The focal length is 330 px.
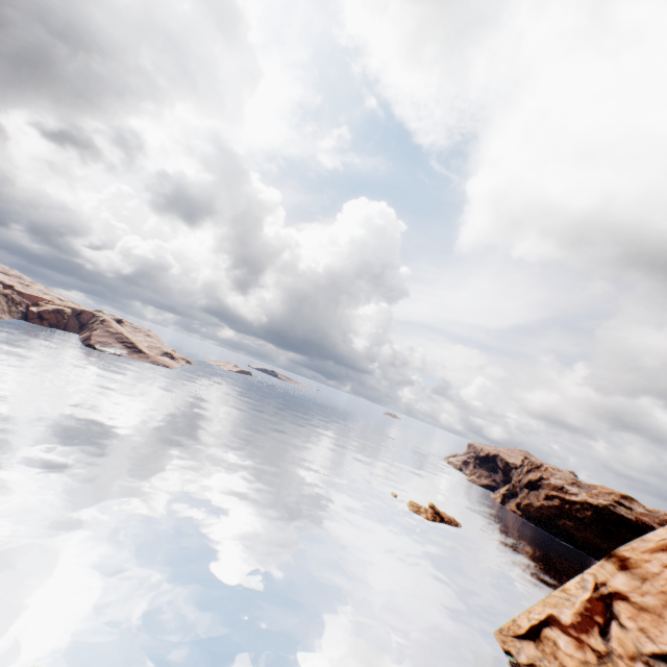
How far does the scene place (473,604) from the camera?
121 ft

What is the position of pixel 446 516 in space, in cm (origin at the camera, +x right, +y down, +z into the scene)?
(2119, 3428, 6250)

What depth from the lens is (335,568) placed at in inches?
1353

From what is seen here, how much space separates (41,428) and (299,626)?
1538 inches

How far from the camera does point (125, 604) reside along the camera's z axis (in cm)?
2175

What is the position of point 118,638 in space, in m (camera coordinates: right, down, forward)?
(-12.55, 17.78, 19.45)

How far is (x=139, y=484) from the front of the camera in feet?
121

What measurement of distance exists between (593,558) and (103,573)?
94.6m

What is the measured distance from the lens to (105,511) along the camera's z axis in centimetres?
3036

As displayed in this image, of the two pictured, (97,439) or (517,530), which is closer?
(97,439)

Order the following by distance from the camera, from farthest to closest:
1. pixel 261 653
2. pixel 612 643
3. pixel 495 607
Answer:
pixel 495 607 > pixel 612 643 > pixel 261 653

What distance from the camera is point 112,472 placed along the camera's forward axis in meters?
37.3

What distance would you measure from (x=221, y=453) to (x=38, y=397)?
2897 cm

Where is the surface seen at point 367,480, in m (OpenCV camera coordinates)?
(7.16, 31.17, 70.50)

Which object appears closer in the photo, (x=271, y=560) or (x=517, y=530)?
(x=271, y=560)

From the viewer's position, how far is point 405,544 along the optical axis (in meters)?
46.2

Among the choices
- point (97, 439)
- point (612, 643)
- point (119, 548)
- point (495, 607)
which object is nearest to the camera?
point (119, 548)

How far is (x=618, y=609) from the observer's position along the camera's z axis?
3275 centimetres

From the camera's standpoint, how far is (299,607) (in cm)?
2714

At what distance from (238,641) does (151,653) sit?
536cm

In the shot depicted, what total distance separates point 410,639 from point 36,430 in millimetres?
46517

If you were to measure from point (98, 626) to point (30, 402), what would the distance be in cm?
4211

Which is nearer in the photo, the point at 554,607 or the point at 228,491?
the point at 554,607
